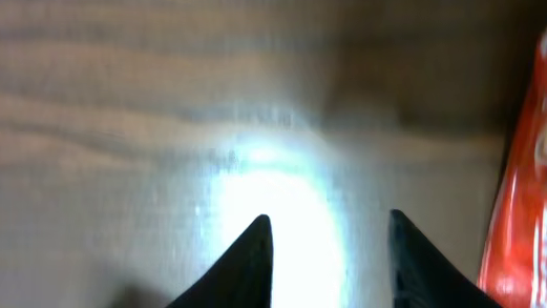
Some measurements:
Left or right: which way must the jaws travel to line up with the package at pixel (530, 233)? Right, that's it.
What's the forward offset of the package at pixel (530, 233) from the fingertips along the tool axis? 0.8 inches from the fingertips.
